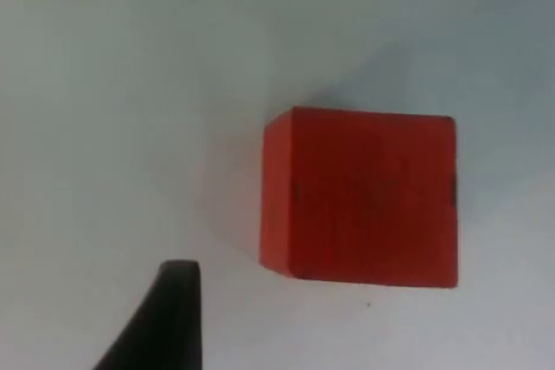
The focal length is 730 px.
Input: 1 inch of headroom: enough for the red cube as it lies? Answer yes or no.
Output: no
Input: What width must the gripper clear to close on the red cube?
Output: 2.4 inches
